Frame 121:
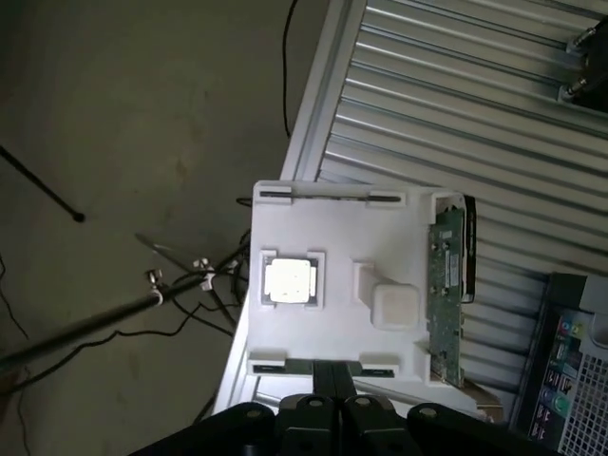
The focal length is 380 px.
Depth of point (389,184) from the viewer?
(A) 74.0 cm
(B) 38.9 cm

(B) 38.9 cm

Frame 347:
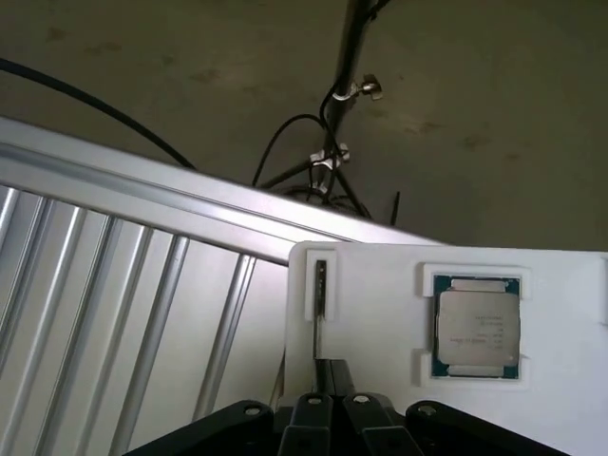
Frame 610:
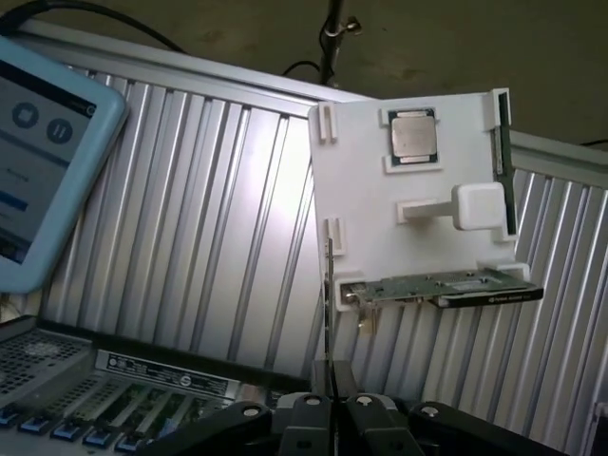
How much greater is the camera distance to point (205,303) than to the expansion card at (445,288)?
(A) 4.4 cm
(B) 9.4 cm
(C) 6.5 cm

(C) 6.5 cm

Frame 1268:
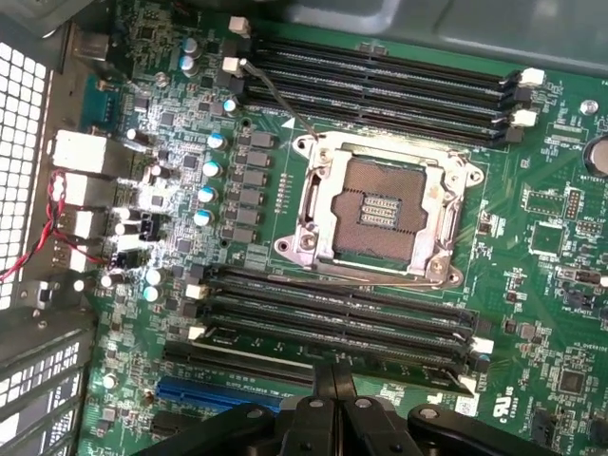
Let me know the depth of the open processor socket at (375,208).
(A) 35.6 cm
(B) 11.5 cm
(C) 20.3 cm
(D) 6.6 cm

(C) 20.3 cm

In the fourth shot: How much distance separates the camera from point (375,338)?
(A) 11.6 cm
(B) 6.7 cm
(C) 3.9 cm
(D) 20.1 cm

(D) 20.1 cm

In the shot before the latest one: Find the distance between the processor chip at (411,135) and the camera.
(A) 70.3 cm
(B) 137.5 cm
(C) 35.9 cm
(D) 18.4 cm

(C) 35.9 cm

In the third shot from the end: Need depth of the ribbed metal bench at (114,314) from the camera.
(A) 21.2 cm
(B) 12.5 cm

(A) 21.2 cm

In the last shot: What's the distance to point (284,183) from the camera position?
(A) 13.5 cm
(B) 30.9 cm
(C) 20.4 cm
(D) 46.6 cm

(C) 20.4 cm

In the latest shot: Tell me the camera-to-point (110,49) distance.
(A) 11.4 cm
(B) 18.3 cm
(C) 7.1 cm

(B) 18.3 cm

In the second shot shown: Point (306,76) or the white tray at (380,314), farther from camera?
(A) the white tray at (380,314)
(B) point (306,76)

(B) point (306,76)

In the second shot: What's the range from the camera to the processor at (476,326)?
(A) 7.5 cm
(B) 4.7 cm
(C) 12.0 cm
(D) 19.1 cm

(D) 19.1 cm

